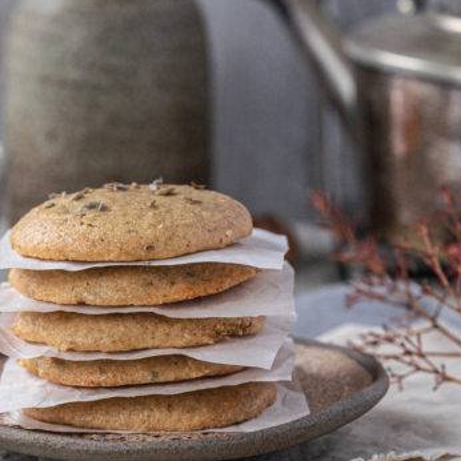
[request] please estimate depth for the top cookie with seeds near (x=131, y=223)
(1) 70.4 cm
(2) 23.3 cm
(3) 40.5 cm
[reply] (1)
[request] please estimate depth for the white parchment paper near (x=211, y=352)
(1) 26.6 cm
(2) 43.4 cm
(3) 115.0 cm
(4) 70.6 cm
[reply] (4)
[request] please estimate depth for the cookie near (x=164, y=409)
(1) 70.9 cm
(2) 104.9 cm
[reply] (1)
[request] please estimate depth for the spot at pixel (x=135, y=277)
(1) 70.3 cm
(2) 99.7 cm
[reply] (1)
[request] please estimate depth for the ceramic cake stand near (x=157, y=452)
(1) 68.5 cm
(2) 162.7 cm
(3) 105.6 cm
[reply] (1)
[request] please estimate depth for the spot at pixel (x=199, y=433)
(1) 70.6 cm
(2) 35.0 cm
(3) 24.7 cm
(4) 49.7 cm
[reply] (1)
